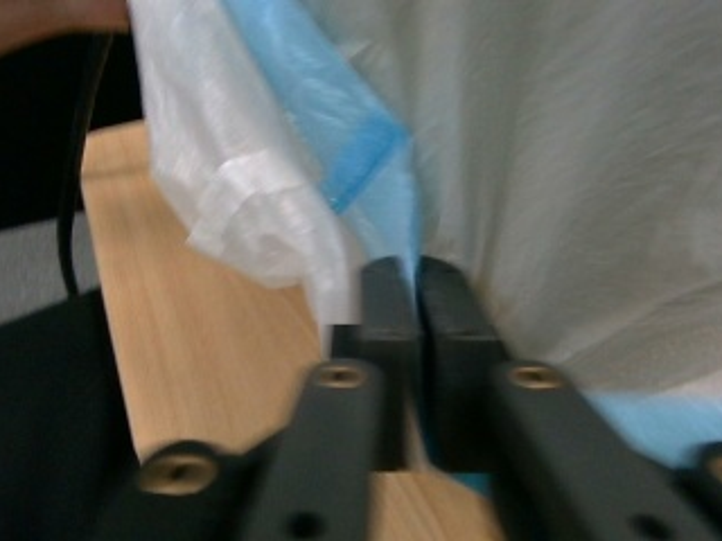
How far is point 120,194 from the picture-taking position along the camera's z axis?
1.179ft

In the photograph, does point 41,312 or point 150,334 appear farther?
point 41,312

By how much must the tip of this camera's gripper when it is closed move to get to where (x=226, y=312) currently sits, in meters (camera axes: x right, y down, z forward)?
(-0.080, 0.015, 0.145)

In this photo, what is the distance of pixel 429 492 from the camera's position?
6.95 inches

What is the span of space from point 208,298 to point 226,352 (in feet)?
0.14

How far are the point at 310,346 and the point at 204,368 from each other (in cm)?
5.0

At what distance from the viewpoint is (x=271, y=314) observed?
253mm

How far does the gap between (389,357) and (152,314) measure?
214 mm

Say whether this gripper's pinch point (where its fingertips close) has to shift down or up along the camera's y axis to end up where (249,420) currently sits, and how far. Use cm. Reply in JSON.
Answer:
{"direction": "down", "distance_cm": 5.6}

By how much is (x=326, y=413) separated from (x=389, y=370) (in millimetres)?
18

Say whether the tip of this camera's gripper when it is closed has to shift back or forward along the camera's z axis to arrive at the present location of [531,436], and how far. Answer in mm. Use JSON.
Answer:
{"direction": "back", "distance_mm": 56}

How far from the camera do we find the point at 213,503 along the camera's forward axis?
0.05m

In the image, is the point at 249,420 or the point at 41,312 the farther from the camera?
the point at 41,312

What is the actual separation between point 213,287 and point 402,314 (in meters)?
0.21

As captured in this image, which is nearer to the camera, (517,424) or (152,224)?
(517,424)

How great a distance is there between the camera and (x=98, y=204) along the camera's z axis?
351mm

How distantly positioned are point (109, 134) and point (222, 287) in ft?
0.90

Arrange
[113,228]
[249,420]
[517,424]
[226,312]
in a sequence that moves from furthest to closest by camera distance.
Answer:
1. [113,228]
2. [226,312]
3. [249,420]
4. [517,424]

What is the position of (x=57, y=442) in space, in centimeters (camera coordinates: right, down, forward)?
(-17.6, 10.0, 28.3)

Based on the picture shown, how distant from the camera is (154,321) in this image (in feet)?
0.83

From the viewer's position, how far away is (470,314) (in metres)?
0.08

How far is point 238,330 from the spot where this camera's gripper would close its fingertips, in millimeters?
153

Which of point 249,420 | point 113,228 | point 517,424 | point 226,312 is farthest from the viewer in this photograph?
point 113,228

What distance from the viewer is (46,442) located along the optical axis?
11.16 inches

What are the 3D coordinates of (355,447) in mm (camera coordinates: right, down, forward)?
(-1, 21, 57)

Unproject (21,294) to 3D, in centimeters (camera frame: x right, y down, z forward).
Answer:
(-82.7, 5.8, 119.4)

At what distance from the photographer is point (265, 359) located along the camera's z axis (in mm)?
230
